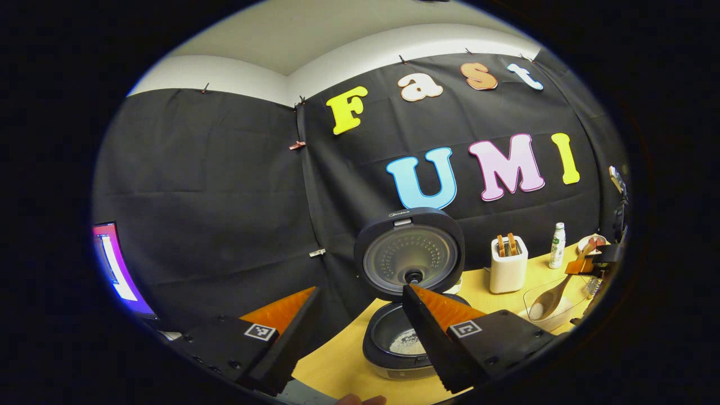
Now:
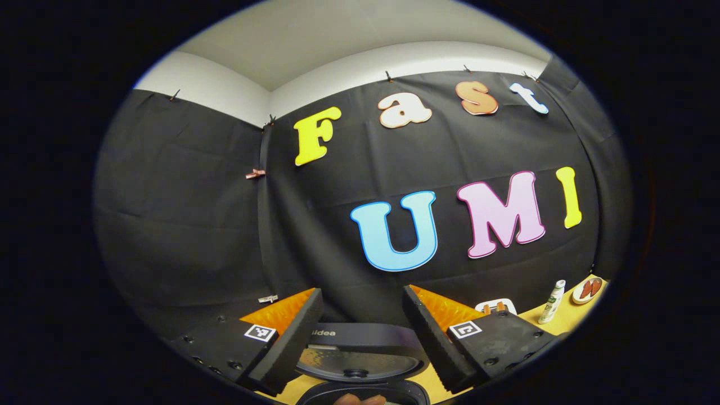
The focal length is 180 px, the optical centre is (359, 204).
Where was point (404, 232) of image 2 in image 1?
[430, 179]
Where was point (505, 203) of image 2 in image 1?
[507, 157]
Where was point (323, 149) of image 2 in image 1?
[356, 120]
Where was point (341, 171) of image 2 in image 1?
[374, 135]
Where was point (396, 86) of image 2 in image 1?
[410, 68]
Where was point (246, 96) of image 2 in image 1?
[267, 81]
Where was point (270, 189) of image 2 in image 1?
[312, 156]
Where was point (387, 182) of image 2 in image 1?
[413, 142]
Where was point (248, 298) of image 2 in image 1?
[300, 254]
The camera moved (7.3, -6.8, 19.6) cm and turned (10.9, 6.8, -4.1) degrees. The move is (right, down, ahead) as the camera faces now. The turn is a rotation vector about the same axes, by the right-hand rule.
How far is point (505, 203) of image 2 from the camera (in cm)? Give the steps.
In image 1: (507, 157)
Lens distortion: too large to triangulate
Depth ≈ 52.4 cm
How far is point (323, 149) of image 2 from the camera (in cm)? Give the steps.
In image 1: (356, 120)
Lens distortion: too large to triangulate
Depth ≈ 81.3 cm
